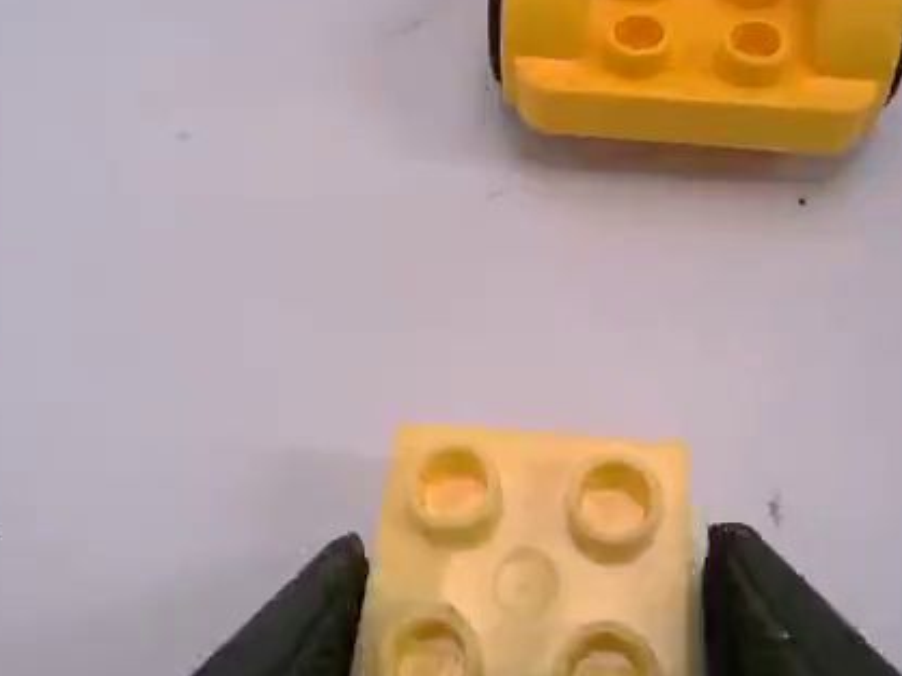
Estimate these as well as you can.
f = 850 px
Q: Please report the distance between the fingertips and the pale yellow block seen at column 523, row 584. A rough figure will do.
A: 18 millimetres
